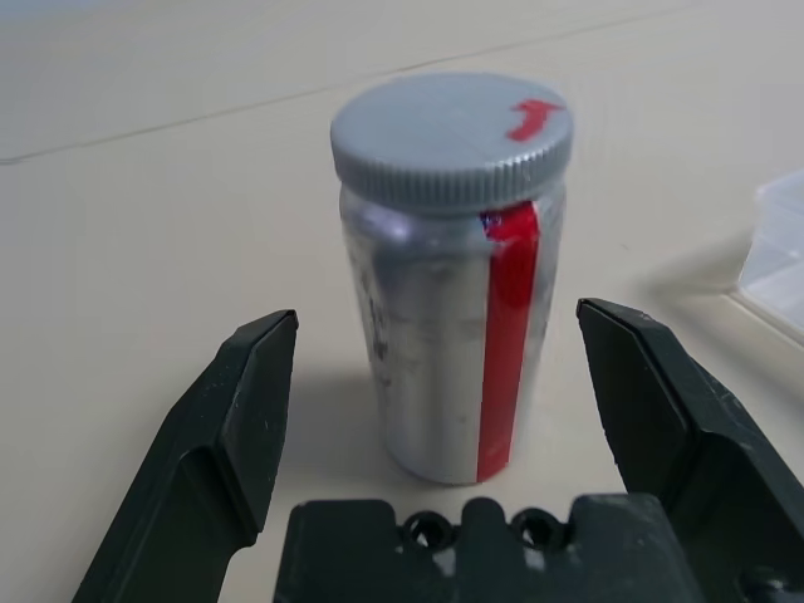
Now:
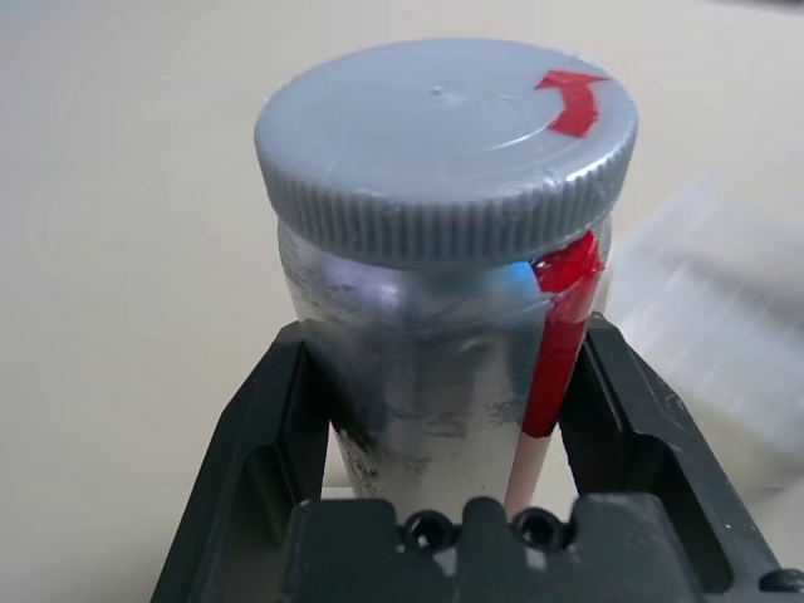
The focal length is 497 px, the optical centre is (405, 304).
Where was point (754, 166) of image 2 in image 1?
out of view
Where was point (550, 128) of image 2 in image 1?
moved
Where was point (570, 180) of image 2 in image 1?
moved
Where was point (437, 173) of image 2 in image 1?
moved
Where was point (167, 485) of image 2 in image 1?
[314, 325]
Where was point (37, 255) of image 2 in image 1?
[241, 153]
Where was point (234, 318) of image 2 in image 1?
hidden
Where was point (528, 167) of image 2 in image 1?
moved
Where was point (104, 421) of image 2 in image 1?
[273, 272]
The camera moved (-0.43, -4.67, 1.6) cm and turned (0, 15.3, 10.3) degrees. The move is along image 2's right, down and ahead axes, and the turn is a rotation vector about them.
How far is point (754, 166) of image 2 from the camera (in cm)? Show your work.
Match in image 1: out of view, so can't triangulate
Depth by eye: about 37.6 cm
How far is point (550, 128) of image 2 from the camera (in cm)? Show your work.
Match in image 1: it moved, so can't triangulate
Depth by eye: about 6.6 cm
